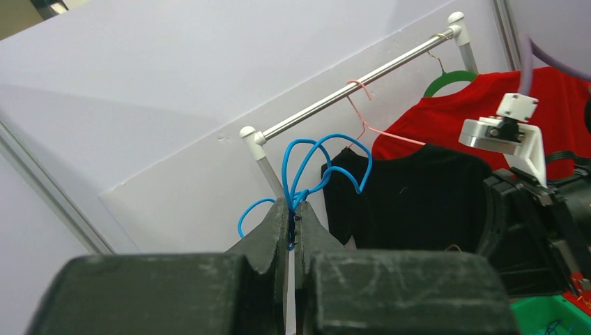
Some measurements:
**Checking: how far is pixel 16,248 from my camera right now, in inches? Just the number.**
25.1

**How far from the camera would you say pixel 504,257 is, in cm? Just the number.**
26.0

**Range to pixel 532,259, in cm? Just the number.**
25.2

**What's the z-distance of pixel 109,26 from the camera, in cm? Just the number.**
61.8

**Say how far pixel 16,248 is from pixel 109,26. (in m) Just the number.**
0.511

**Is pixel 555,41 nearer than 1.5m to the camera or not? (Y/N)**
Y

